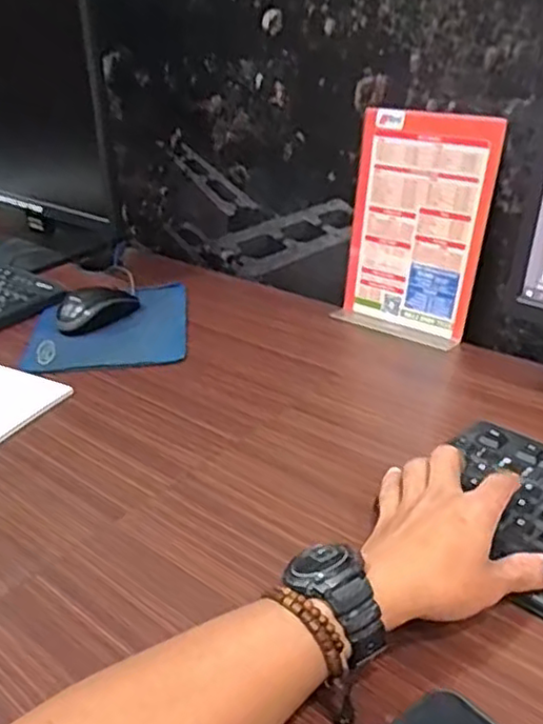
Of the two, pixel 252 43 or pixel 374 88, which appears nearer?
pixel 374 88

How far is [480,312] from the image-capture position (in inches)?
29.66

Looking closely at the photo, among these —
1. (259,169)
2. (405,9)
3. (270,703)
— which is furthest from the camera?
(259,169)

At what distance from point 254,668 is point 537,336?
540 mm

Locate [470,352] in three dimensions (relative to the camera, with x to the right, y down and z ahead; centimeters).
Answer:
(21.2, -0.6, 75.5)

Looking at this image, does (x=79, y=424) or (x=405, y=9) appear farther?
(x=405, y=9)

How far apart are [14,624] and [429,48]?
62.8cm

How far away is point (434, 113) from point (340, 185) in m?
0.130

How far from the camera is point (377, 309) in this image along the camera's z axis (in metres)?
0.812

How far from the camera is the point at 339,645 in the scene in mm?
330

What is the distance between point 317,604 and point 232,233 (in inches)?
27.56

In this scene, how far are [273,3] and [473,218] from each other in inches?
12.60

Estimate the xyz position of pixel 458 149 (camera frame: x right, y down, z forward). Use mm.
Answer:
(179, -198, 718)

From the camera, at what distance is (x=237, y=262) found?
3.192ft

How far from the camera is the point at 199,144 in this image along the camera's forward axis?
3.121 feet

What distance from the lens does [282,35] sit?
81.0 centimetres

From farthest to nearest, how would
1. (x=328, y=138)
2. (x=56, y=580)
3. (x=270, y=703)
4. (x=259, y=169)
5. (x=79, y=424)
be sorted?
(x=259, y=169) > (x=328, y=138) > (x=79, y=424) > (x=56, y=580) > (x=270, y=703)

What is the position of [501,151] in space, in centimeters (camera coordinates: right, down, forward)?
(21.2, -19.0, 69.2)

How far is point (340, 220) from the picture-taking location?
84.6cm

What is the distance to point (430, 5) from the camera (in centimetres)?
69.8

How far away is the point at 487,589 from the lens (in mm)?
379

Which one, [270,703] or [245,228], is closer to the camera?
[270,703]

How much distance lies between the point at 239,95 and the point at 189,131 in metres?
0.104
